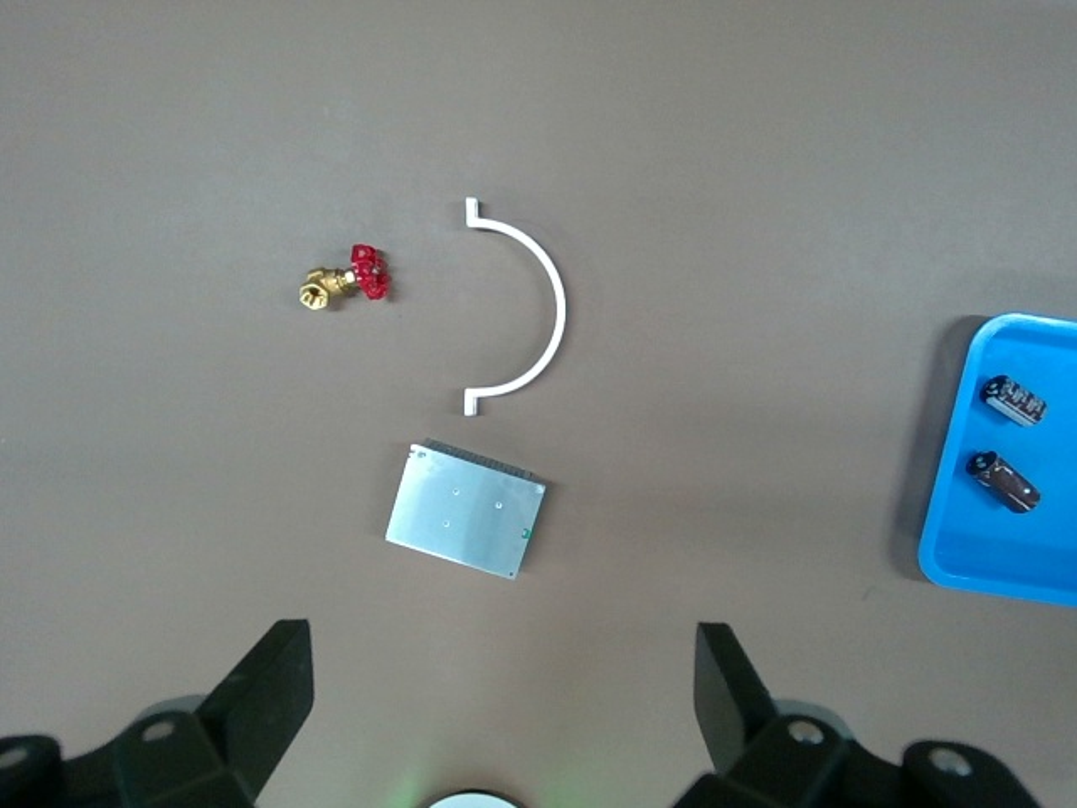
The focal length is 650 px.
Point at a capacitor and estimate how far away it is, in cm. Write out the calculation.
Position in the image: (988, 470)
Edge pixels: (975, 456), (1033, 507)
Apparent span = √((1033 − 975)² + (507 − 456)²) = 77 px
Actual span ≈ 6.7 cm
Distance from the camera = focal length × actual span ÷ apparent span = 650 × 6.7 ÷ 77 = 56.6 cm
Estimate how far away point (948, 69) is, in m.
0.576
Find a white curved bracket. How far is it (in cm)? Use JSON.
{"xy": [477, 223], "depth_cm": 58.8}
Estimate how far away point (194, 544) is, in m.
0.662
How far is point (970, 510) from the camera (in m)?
0.635
